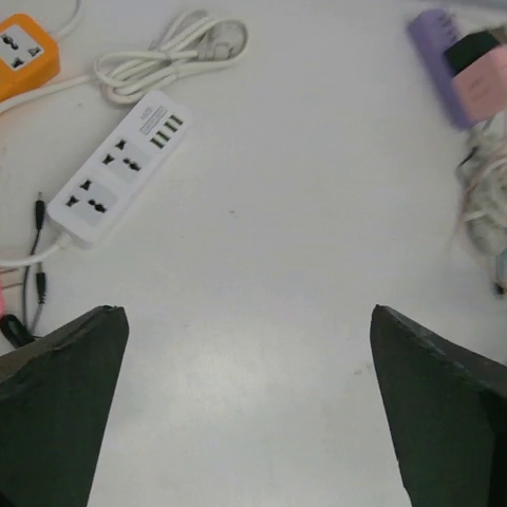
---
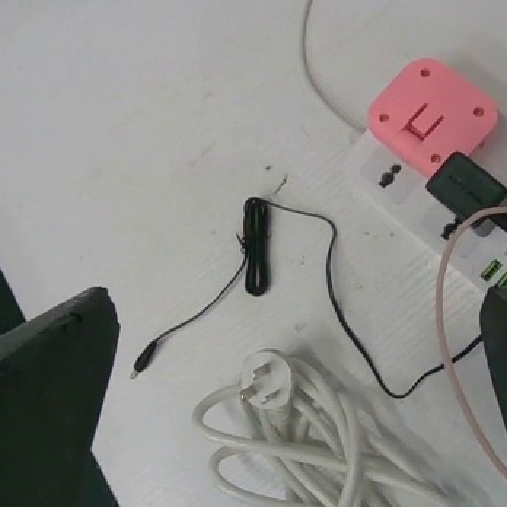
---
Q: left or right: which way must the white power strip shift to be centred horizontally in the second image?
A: left
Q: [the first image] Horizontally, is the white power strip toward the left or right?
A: left
